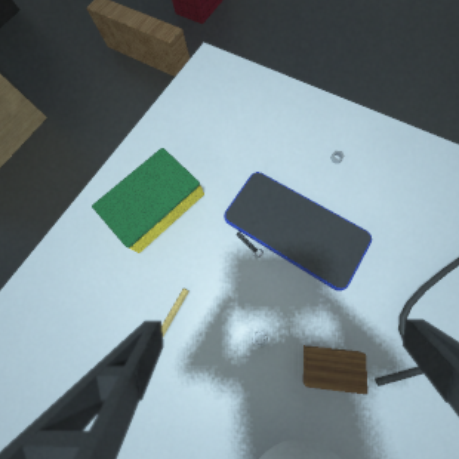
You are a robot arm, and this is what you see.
Gripper-to-block at (335,369) alignment offset, please. (in millimeters) Answer: 67 millimetres right and 132 millimetres down
So how far away from us is the bolt at (249,245) in this picture? (in millimeters) Answer: about 291 millimetres
Does the end effector need a leftward or rightward shift to align with point (200,325)? Answer: left
After going 77 millimetres forward, am I still short of the block at (335,369)? Answer: yes
Would you need to slide right to line up with the driver bit at (173,310)? Answer: no
